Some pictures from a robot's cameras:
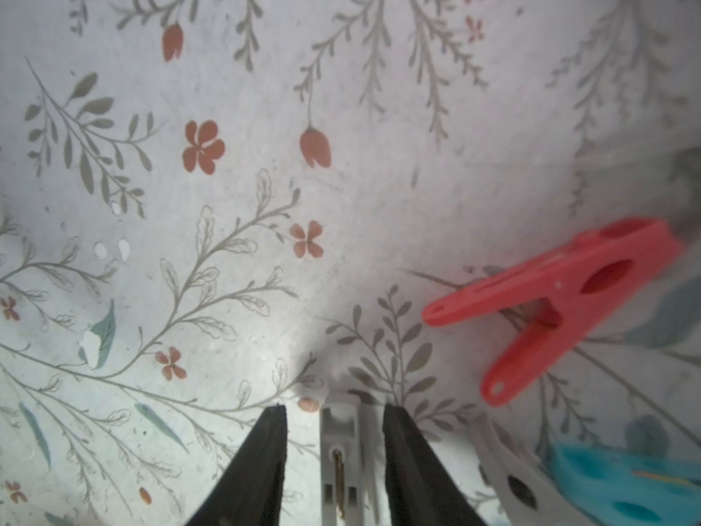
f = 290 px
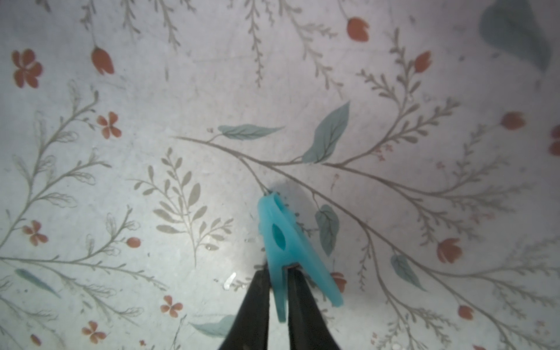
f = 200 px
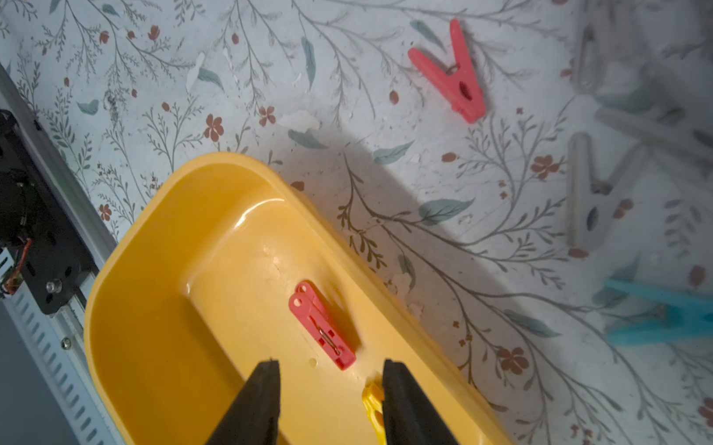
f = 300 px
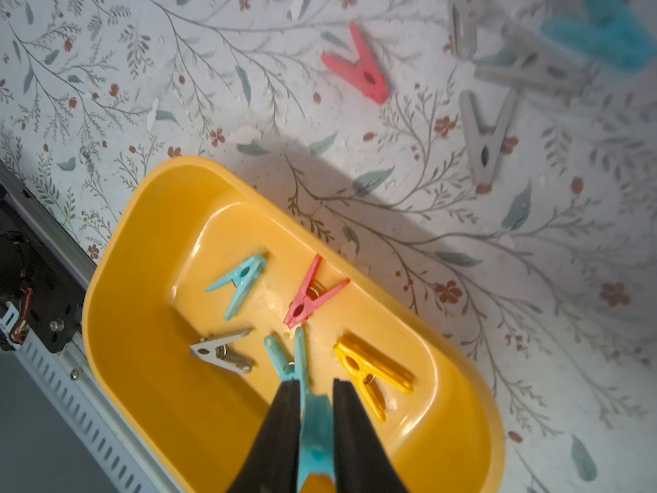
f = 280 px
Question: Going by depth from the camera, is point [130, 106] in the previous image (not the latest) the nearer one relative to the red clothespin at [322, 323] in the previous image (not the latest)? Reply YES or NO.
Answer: NO

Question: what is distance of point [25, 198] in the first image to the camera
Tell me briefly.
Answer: Point [25, 198] in the first image sits about 11.3 centimeters away.

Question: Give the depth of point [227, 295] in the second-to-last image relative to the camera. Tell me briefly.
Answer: The depth is 21.4 centimeters.

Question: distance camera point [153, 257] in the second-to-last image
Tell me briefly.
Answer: 17.8 centimeters.

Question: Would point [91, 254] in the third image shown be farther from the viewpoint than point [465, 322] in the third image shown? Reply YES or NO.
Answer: YES

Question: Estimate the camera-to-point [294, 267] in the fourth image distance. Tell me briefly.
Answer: Approximately 21.5 centimeters.

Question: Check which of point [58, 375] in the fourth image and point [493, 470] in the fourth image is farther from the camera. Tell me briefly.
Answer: It's point [58, 375] in the fourth image.

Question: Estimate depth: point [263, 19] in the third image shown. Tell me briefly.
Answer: It's about 20.8 centimeters away.

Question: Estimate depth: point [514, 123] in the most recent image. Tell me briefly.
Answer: It's about 18.0 centimeters away.

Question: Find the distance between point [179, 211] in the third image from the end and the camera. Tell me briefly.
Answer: I'd say 9.8 centimeters.

